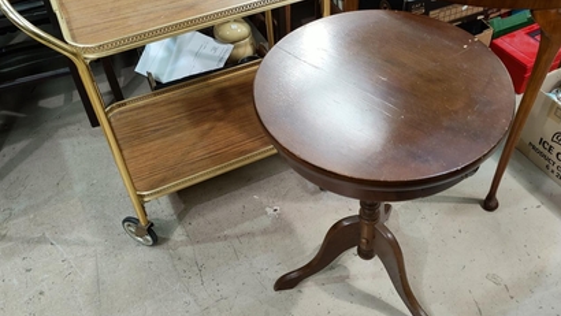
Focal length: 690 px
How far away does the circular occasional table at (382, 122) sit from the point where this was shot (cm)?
126.2 centimeters
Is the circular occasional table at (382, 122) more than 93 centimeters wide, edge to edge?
nope
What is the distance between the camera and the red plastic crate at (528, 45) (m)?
2.148 meters
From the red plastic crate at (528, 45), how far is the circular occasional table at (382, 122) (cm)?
106.2 centimeters
